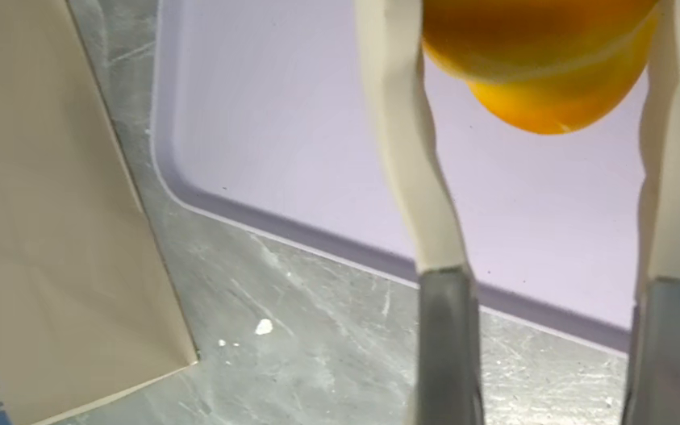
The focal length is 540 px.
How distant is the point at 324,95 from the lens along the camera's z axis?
0.322 m

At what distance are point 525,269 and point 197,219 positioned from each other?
217mm

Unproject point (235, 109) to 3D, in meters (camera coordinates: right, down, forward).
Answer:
(-0.053, -0.054, 0.361)

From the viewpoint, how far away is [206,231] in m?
0.387

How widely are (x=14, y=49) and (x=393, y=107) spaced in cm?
35.4

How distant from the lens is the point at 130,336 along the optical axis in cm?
37.3

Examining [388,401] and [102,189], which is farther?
[102,189]

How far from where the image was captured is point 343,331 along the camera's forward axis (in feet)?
1.085

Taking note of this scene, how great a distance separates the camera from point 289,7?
0.333 metres

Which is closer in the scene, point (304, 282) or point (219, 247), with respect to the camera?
point (304, 282)

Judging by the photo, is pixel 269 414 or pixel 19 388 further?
pixel 269 414

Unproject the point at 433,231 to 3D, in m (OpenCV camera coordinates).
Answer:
(0.015, 0.003, 0.085)

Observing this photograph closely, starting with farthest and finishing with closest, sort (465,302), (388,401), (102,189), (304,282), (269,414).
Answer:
1. (102,189)
2. (269,414)
3. (304,282)
4. (388,401)
5. (465,302)

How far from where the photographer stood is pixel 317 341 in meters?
0.343

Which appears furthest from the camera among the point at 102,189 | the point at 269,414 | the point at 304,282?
the point at 102,189

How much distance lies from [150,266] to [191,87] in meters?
0.107

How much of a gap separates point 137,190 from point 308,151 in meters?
0.137

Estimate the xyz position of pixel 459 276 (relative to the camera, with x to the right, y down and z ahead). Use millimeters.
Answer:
(18, 9, 82)

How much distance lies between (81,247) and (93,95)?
98mm

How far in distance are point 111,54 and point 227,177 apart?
0.114m

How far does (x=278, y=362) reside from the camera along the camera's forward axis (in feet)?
1.184

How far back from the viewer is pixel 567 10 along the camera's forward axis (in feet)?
0.295

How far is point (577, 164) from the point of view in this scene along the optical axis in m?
0.239
